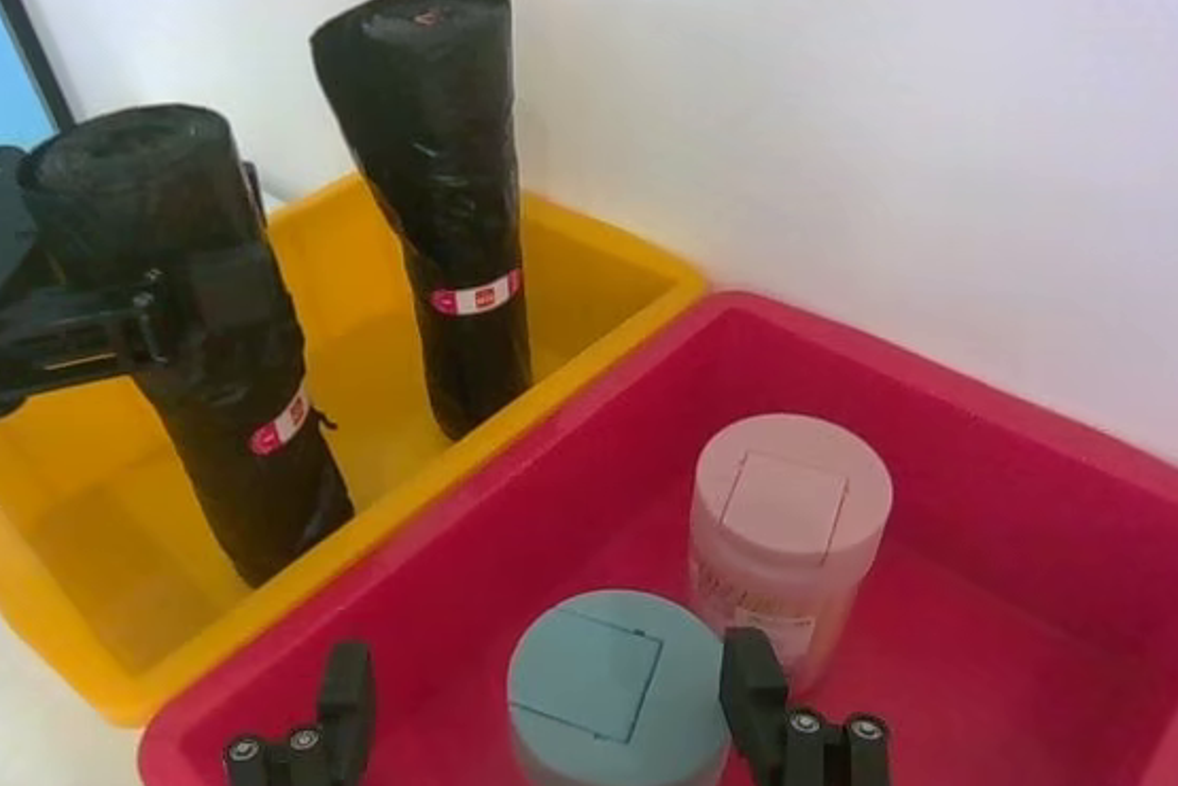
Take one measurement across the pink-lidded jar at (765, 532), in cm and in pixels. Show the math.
True size ≈ 4.8 cm
Endpoints: (693, 499), (865, 578)
Size in the image = √((865 - 693)² + (578 - 499)²) = 189 px
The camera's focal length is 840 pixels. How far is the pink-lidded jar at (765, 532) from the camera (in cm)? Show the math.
Distance from the camera = focal length · true size / size in the image = 840 · 4.8 / 189 = 21.3 cm
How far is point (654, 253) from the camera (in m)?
0.317
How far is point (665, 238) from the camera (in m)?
0.320
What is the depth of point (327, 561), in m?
0.224
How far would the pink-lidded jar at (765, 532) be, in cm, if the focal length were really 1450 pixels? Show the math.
Distance from the camera = focal length · true size / size in the image = 1450 · 4.8 / 189 = 36.8 cm
